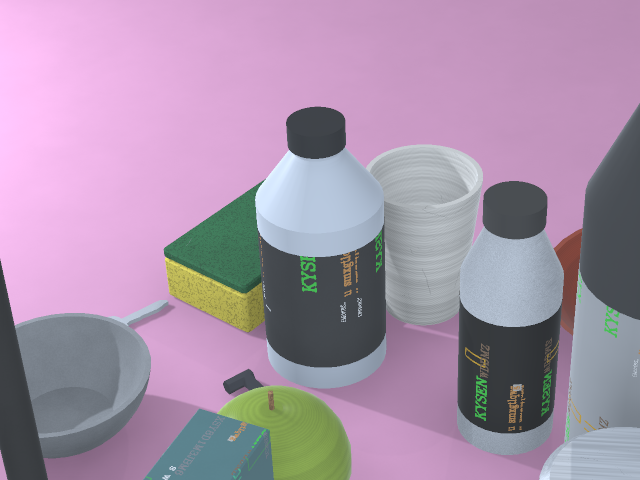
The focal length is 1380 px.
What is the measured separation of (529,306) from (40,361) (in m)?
0.277

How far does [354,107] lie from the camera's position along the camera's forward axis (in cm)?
100.5

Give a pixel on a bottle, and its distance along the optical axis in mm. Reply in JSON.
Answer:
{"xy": [322, 257], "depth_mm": 703}

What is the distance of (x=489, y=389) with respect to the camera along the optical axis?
26.93 inches

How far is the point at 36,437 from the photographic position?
1.895 ft

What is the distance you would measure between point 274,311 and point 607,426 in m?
0.212

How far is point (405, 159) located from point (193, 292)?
0.147 meters

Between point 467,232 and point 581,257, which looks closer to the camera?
point 581,257

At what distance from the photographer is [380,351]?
76.3 centimetres

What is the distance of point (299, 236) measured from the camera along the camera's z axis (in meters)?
0.697

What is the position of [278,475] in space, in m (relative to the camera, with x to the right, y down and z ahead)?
(-0.019, 0.107, 0.626)

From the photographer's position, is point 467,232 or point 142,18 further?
point 142,18

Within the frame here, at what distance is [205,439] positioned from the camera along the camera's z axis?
0.586 metres

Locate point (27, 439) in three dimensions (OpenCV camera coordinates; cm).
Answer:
(-12.2, 8.3, 57.2)

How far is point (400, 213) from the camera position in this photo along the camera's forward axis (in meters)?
0.743

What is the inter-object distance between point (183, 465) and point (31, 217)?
37.2 centimetres

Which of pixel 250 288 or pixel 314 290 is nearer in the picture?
pixel 314 290

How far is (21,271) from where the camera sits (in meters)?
0.855
